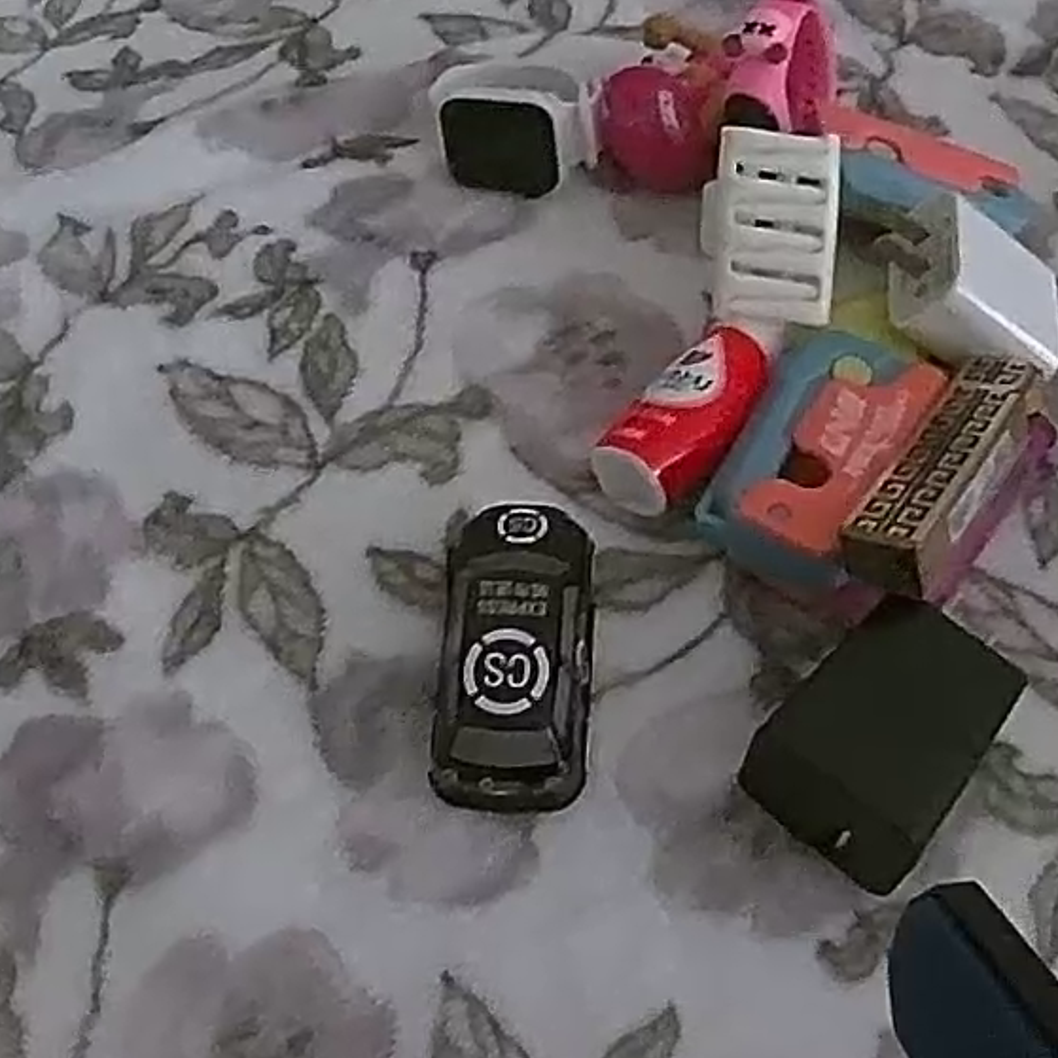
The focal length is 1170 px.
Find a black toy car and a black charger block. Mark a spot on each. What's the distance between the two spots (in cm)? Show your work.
Black toy car: at (508, 740), depth ≈ 23.2 cm
Black charger block: at (865, 758), depth ≈ 21.3 cm
Difference across the image ≈ 6.9 cm
Depth difference = 23.2 - 21.3 = 1.9 cm
Straight-line distance = sqrt(difference across the image^2 + depth difference^2) = sqrt(6.9^2 + 1.9^2) = 7.2 cm
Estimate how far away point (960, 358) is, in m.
0.274
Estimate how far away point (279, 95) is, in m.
0.390
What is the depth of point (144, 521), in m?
0.301
